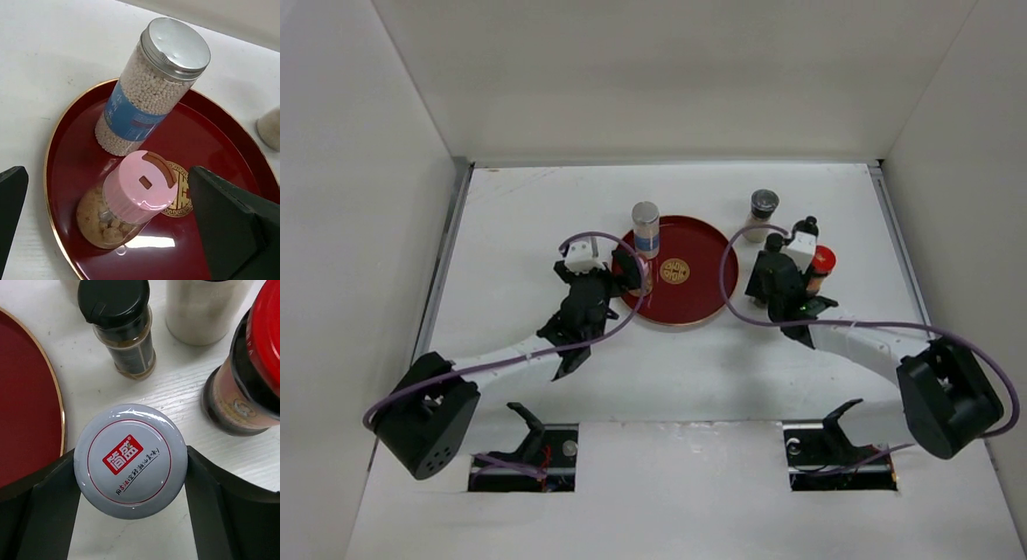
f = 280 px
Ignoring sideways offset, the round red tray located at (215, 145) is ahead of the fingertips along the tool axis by seventeen centimetres.
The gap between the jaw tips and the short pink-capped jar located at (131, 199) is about five centimetres.
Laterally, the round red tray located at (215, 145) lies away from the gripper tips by fifteen centimetres to the right.
